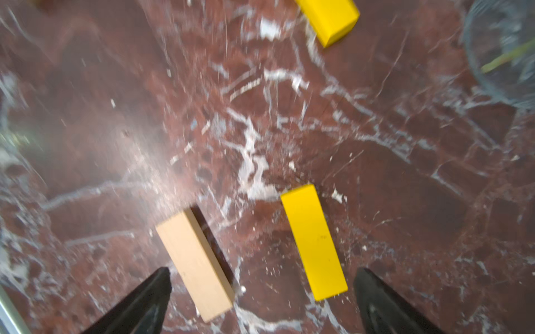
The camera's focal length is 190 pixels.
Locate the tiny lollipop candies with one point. I don't see any tiny lollipop candies in this image.
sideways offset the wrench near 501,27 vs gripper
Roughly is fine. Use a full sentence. I don't see a wrench.
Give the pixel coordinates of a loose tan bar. 195,265
